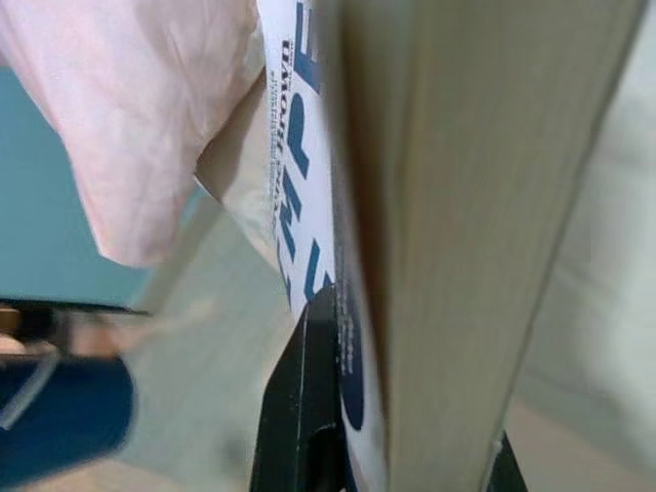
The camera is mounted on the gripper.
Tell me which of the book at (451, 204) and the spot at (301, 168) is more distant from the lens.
I'd go with the spot at (301, 168).
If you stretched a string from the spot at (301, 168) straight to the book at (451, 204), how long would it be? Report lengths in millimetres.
Just about 103 millimetres.
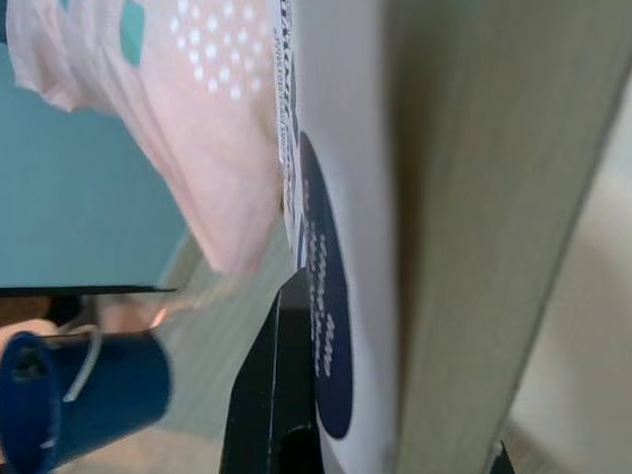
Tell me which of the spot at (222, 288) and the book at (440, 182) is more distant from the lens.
I'd go with the spot at (222, 288).
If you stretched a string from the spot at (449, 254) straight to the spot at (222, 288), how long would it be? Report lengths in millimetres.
Just about 1058 millimetres.
